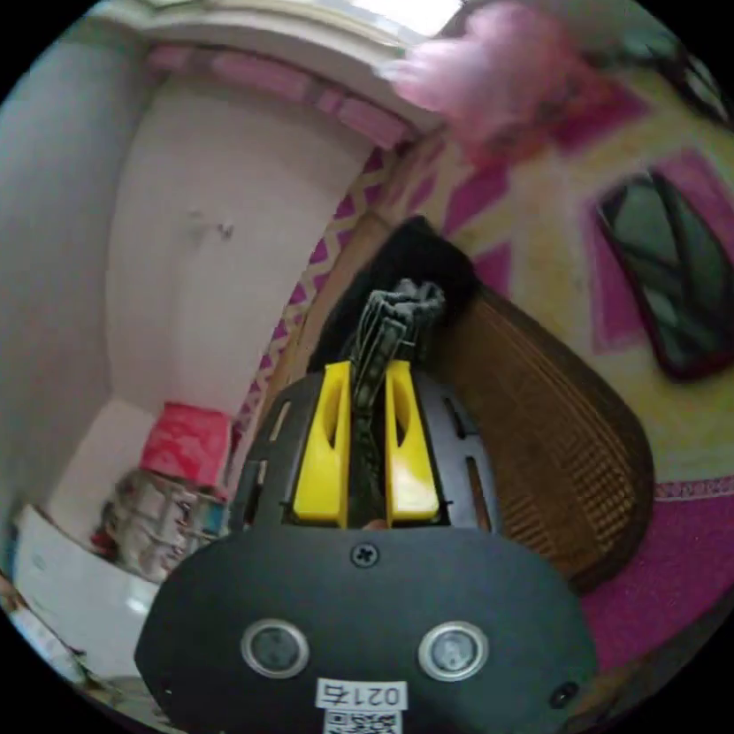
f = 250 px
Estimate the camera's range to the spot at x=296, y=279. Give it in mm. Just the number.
1963
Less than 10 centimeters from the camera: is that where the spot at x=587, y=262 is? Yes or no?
No
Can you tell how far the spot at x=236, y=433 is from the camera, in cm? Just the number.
285.7
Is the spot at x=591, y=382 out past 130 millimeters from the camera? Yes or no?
Yes
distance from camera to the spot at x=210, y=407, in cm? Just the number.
272.9
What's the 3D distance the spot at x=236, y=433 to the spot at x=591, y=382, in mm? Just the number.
3361
